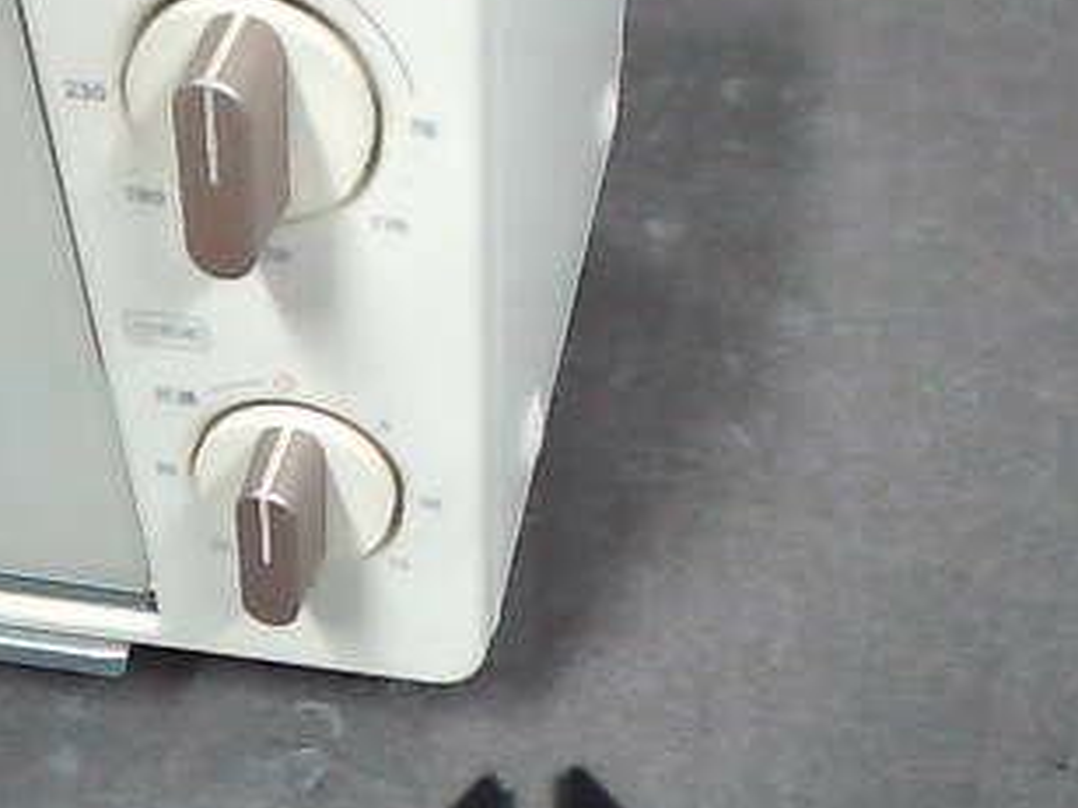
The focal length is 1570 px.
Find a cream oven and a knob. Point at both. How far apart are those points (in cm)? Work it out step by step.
Cream oven: pixel (1, 99), depth: about 23.0 cm
Knob: pixel (260, 106), depth: about 20.7 cm
Gap in the image plane: about 4.2 cm
Depth gap = 23.0 - 20.7 = 2.3 cm
Total distance = sqrt(gap in the image plane^2 + depth gap^2) = sqrt(4.2^2 + 2.3^2) = 4.8 cm
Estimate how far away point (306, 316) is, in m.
0.246
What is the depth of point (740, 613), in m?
0.358
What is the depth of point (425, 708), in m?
0.336
